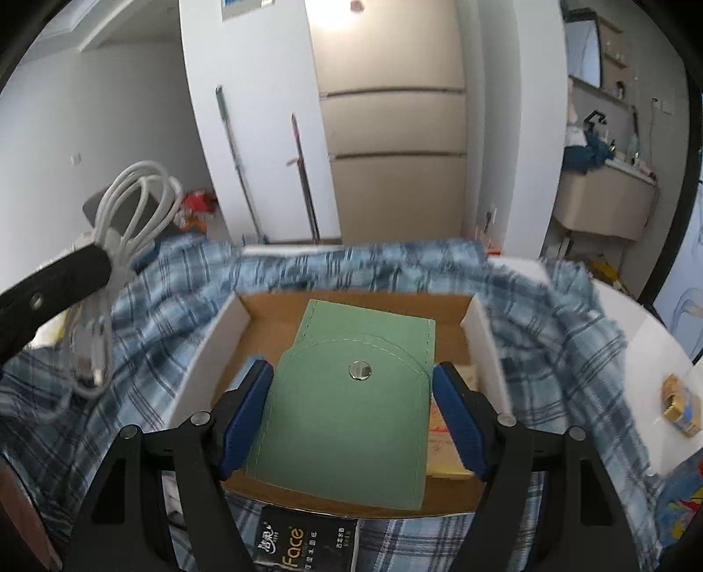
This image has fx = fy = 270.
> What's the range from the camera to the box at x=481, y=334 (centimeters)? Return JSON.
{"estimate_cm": 20.6}
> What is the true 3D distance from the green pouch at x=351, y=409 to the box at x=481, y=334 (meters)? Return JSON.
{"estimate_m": 0.152}
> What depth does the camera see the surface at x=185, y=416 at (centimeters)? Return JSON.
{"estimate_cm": 17.3}
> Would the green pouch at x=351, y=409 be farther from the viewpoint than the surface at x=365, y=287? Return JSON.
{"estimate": false}
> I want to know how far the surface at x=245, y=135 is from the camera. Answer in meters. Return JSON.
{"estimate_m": 1.327}
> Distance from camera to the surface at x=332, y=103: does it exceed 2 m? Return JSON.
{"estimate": false}
